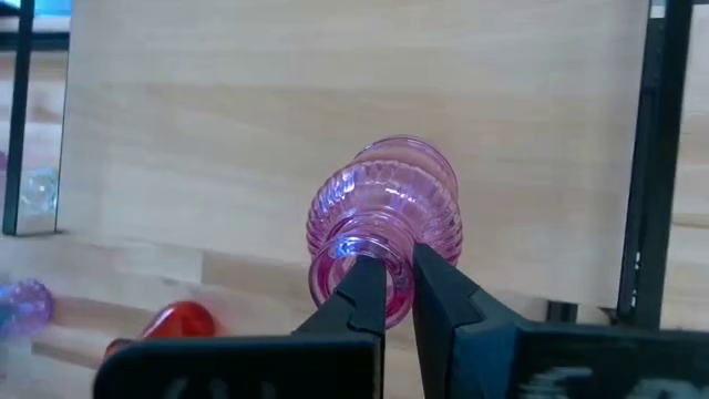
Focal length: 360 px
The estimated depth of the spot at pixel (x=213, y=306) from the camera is 42 cm.
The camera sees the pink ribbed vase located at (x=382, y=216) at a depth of 12 cm.
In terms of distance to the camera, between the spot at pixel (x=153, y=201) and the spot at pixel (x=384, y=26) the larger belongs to the spot at pixel (x=153, y=201).
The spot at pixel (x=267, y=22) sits 25 cm from the camera.
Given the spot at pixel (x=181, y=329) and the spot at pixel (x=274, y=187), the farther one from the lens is the spot at pixel (x=181, y=329).
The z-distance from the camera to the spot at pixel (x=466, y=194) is 22 cm.
